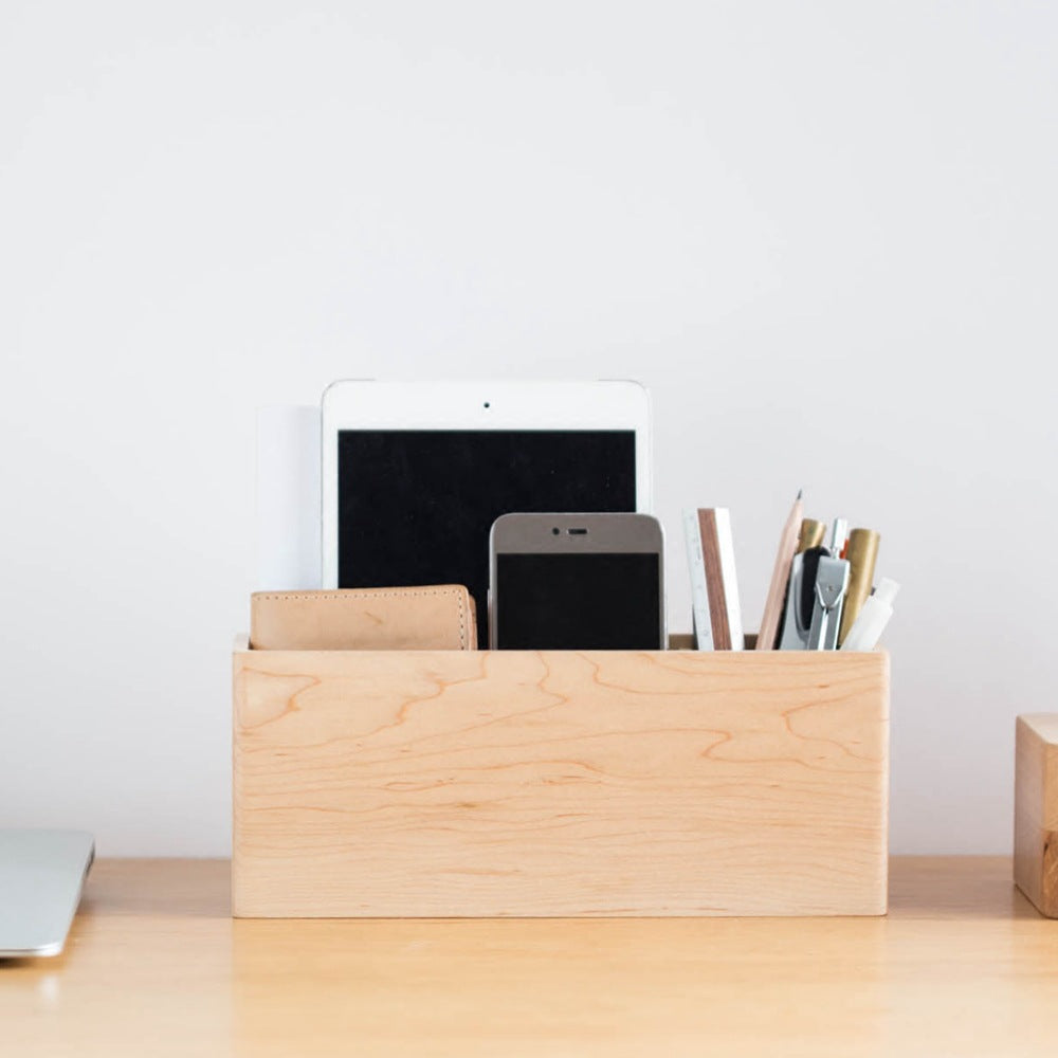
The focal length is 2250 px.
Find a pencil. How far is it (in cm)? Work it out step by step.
Position in the image: (780, 577)
Edges: (763, 649), (799, 492)
Span in pixels = √((799 - 763)² + (649 - 492)²) = 161 px
Physical span ≈ 6.5 cm
Depth = focal length · physical span / span in pixels = 2250 · 6.5 / 161 = 90.8 cm
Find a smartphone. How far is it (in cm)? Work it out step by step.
Position in the image: (576, 582)
Edges: (489, 582), (662, 582)
Span in pixels = 662 - 489 = 173 px
Physical span ≈ 6.8 cm
Depth = focal length · physical span / span in pixels = 2250 · 6.8 / 173 = 88.4 cm
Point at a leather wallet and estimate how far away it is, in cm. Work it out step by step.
Position in the image: (364, 620)
Edges: (250, 622), (474, 618)
Span in pixels = √((474 - 250)² + (622 - 618)²) = 224 px
Physical span ≈ 8.8 cm
Depth = focal length · physical span / span in pixels = 2250 · 8.8 / 224 = 88.4 cm
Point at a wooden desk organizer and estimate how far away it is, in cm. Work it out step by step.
Position in the image: (560, 782)
Edges: (237, 787), (882, 782)
Span in pixels = √((882 - 237)² + (787 - 782)²) = 645 px
Physical span ≈ 25.0 cm
Depth = focal length · physical span / span in pixels = 2250 · 25.0 / 645 = 87.2 cm
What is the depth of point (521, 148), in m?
1.041
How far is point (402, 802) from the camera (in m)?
0.869
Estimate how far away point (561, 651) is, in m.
0.873
